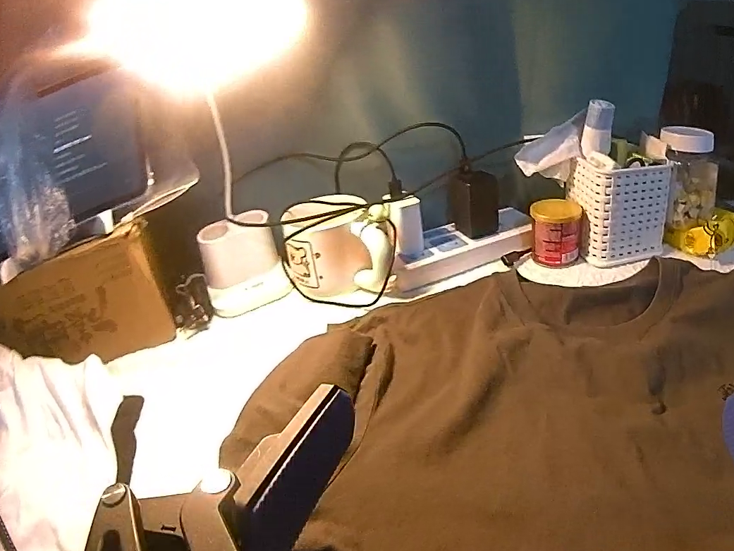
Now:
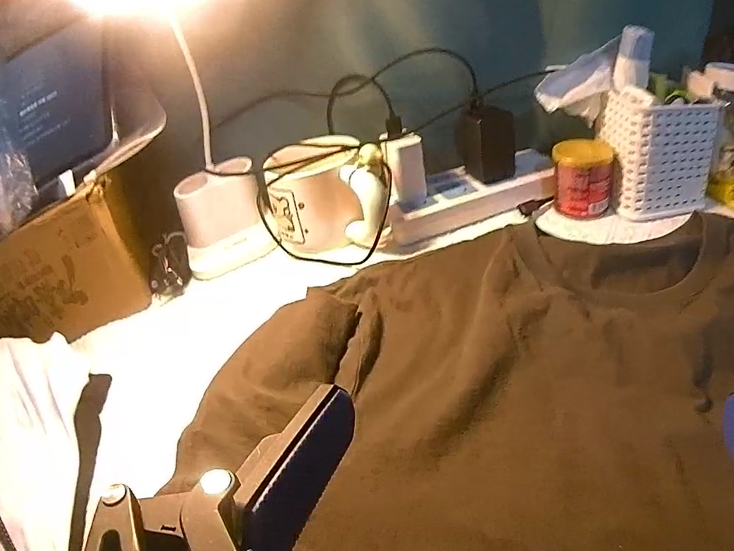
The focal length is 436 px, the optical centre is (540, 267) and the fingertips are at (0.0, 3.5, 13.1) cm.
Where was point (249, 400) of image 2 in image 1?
[286, 411]
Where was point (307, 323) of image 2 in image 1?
[332, 352]
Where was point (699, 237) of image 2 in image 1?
[657, 277]
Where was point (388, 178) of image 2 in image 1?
[393, 234]
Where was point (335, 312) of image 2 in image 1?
[355, 343]
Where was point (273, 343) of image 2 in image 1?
[304, 367]
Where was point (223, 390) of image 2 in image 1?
[262, 404]
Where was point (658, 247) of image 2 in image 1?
[622, 288]
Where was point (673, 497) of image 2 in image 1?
[637, 477]
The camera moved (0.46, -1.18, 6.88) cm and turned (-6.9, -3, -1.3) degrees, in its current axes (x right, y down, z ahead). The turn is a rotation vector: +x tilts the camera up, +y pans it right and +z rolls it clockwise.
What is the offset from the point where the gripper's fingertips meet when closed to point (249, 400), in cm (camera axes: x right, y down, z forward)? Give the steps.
Match in image 1: (286, 411)
Lens distortion: too large to triangulate
Depth ≈ 20.4 cm
Right of the camera ≈ -17.0 cm
Down from the camera ≈ 7.8 cm
Offset = (right, down, depth) − fingertips = (-17.0, 7.8, 20.4) − (0.0, 3.5, 13.1) = (-17.0, 4.3, 7.3) cm
Between the fingers? no
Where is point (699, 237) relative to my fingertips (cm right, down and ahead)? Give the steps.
Match in image 1: (657, 277)
Lens distortion: too large to triangulate
Depth ≈ 35.3 cm
Right of the camera ≈ 13.6 cm
Down from the camera ≈ -2.5 cm
Offset = (right, down, depth) − fingertips = (13.6, -2.5, 35.3) − (0.0, 3.5, 13.1) = (13.6, -6.0, 22.2) cm
Between the fingers? no
